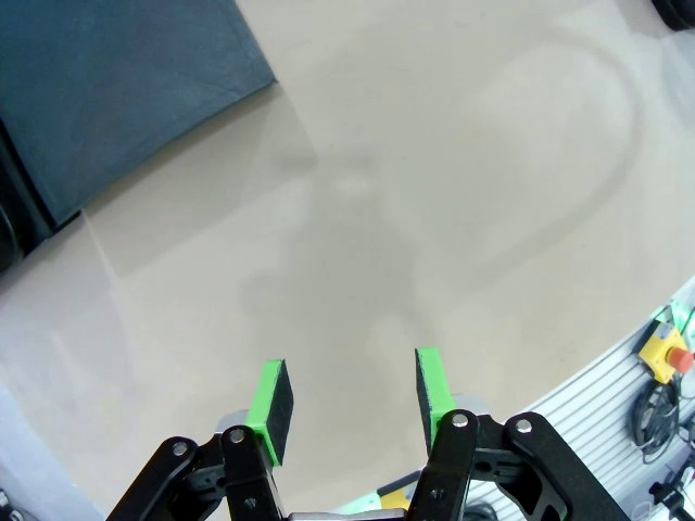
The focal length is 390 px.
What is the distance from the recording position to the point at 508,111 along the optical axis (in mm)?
332

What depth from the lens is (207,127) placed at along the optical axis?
317mm

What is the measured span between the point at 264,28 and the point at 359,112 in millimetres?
119

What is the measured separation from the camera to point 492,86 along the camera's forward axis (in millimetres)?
327

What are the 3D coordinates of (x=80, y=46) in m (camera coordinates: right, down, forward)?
(-0.204, -0.169, 0.217)

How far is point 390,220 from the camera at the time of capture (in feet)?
1.121

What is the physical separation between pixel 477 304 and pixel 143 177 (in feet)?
1.089

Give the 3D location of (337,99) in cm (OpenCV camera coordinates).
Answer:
(-0.9, -14.5, 32.1)

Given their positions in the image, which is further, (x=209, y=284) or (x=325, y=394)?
(x=325, y=394)

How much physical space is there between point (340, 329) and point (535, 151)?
9.94 inches

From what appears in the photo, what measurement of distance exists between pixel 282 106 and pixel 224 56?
3.21 inches

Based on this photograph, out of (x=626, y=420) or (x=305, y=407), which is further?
(x=626, y=420)

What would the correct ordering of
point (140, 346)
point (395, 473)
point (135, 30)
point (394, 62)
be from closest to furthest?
point (135, 30), point (394, 62), point (140, 346), point (395, 473)

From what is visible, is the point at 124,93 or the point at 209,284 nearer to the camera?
the point at 124,93

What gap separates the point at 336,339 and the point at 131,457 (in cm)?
27.8

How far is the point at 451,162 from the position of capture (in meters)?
0.337

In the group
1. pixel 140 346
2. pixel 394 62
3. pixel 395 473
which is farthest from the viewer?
pixel 395 473

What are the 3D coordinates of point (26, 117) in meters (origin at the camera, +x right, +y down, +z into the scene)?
(-0.261, -0.121, 0.226)

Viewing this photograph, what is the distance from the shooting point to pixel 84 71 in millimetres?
226

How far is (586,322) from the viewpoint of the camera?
1.223 feet

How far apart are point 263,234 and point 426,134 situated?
0.553 ft

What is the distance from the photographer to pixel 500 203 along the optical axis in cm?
34.6

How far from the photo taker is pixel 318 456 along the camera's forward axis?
1.231ft
